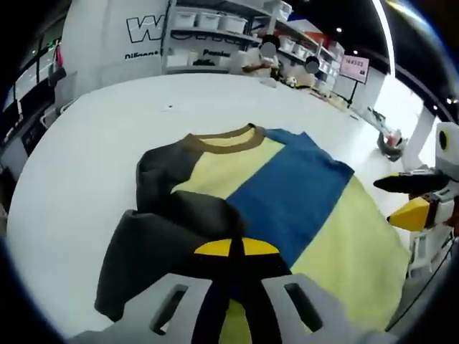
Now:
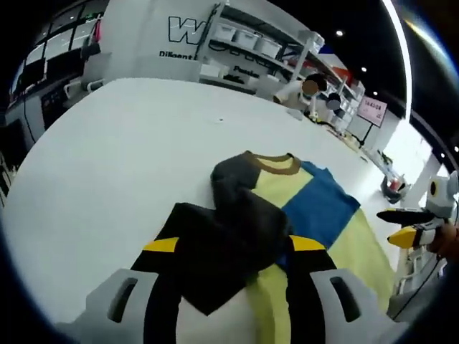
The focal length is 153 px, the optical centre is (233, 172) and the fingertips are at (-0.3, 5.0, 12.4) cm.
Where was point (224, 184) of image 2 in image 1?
[145, 179]
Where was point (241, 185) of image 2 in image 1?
[167, 180]
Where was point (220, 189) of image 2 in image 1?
[143, 185]
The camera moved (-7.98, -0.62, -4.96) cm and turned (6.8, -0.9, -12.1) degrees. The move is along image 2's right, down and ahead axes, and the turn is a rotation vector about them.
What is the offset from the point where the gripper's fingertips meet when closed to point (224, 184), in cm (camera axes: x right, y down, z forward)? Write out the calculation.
Same point in image 1: (145, 179)
Lens distortion: too large to triangulate
Depth ≈ 17.4 cm
Right of the camera = (x − centre x) × depth / focal length = (224 − 233) × 17.4 / 153 = -1.0 cm
Down from the camera = (y − centre y) × depth / focal length = (184 − 172) × 17.4 / 153 = 1.4 cm
From the fingertips = (right, down, depth) − fingertips = (-1.0, 1.4, 17.4) − (-0.3, 5.0, 12.4) = (-0.7, -3.6, 5.0) cm
Between the fingers? no
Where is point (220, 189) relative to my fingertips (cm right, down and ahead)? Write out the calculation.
Same point in image 1: (143, 185)
Lens distortion: too large to triangulate
Depth ≈ 17.0 cm
Right of the camera = (x − centre x) × depth / focal length = (220 − 233) × 17.0 / 153 = -1.4 cm
Down from the camera = (y − centre y) × depth / focal length = (189 − 172) × 17.0 / 153 = 1.9 cm
From the fingertips = (right, down, depth) − fingertips = (-1.4, 1.9, 17.0) − (-0.3, 5.0, 12.4) = (-1.1, -3.1, 4.6) cm
Between the fingers? no
